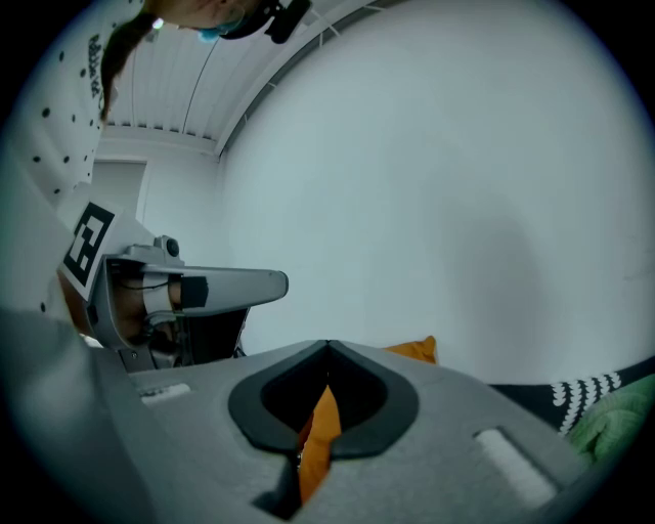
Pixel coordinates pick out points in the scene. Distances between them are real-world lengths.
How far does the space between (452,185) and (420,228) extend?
0.478 ft

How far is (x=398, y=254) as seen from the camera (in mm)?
422

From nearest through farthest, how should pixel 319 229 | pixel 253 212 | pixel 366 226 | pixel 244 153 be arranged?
pixel 366 226 → pixel 319 229 → pixel 253 212 → pixel 244 153

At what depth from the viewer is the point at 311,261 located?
658 millimetres

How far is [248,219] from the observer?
1.105m

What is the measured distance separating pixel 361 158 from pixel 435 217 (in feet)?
1.067

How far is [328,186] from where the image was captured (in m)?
0.584

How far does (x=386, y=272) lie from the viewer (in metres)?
0.448

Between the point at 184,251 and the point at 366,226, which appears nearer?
the point at 366,226

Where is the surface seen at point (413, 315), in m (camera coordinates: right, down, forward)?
(0.244, 0.151, 0.394)

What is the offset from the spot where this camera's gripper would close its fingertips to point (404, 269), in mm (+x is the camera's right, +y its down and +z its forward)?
(224, -33, 305)

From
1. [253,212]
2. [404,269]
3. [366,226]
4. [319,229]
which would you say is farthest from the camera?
[253,212]

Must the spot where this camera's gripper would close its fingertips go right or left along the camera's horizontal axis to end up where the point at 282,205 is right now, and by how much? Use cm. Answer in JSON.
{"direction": "left", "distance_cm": 23.7}

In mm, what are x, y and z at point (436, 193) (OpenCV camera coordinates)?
(287, -182, 341)

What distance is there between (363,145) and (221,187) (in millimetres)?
2148

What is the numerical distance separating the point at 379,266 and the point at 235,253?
1.335 m

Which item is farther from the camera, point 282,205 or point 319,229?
point 282,205

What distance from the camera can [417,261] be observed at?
0.388 meters

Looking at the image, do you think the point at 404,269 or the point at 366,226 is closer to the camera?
the point at 404,269

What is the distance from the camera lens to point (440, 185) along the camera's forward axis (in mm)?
331

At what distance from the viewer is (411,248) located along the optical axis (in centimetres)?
39.5

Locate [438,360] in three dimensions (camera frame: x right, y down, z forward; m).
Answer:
(0.315, 0.281, 0.341)

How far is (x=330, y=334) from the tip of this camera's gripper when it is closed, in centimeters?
55.6

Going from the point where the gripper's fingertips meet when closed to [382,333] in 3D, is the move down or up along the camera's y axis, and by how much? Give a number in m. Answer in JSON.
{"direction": "down", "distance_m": 0.175}

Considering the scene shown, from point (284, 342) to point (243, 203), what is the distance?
1.150m

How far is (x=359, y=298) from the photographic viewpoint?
510 millimetres

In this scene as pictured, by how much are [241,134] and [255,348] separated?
233.0 cm
